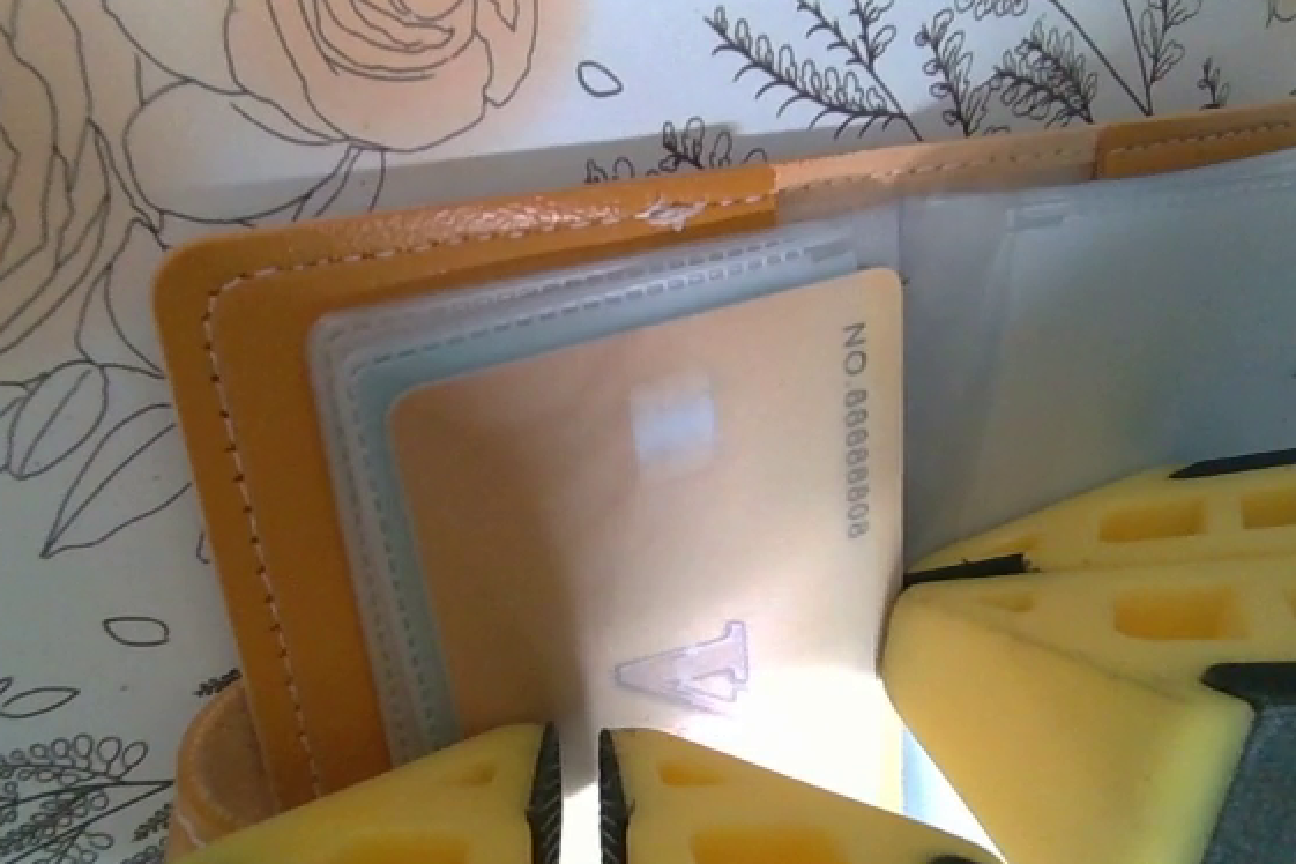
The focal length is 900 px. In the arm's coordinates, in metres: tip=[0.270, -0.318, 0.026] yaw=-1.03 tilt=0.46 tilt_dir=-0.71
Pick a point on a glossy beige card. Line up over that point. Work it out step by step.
Glossy beige card: at (657, 511)
Going straight down, the gripper lands at: (573, 756)
Error right in the image: about 0.009 m
Error up in the image: about 0.027 m
Image right, in the arm's axes = (cos(yaw), sin(yaw)) = (cos(-1.03), sin(-1.03)) = (0.515, -0.857)
Image up, in the arm's axes = (-sin(yaw), cos(yaw)) = (0.857, 0.515)
Move = error right * image right + error up * image up = 0.009 * (0.515, -0.857) + 0.027 * (0.857, 0.515) = (0.028, 0.006) m
Goal = tip + move = (0.270, -0.318) + (0.028, 0.006) = (0.298, -0.312) m
Length of the move = sqrt(0.028^2 + 0.006^2) = 0.029 m
Lined up before the move (within 0.02 m)? 0.029 >= 0.02, so no
